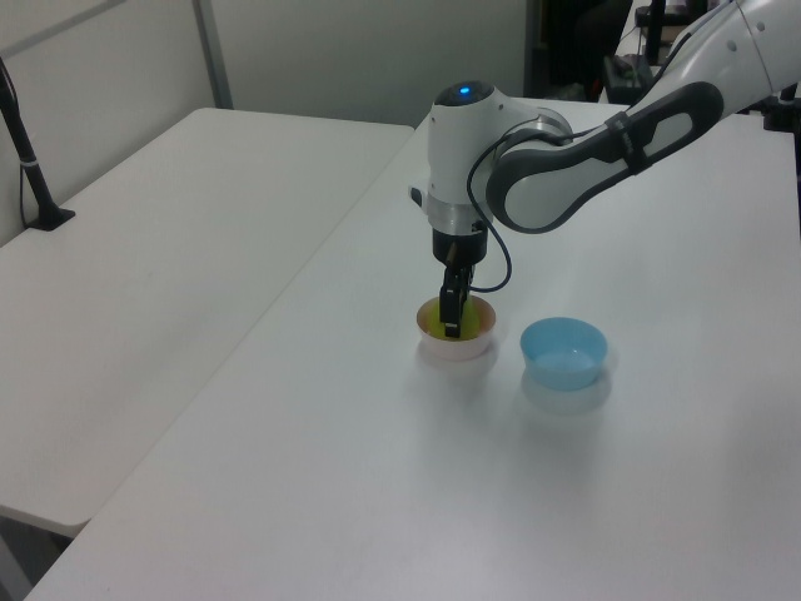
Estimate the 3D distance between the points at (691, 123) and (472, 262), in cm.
32.9
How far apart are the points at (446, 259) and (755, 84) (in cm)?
41.2
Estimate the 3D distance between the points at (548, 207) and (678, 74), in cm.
18.6
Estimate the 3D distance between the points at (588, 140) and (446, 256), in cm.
26.4
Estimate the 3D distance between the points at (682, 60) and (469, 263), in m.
0.355
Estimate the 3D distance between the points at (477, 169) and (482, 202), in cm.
4.9
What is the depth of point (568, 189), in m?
0.820
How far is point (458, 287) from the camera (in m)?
1.024
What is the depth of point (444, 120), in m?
0.882
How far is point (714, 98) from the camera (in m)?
0.772
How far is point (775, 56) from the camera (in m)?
0.766
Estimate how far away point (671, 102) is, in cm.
77.3
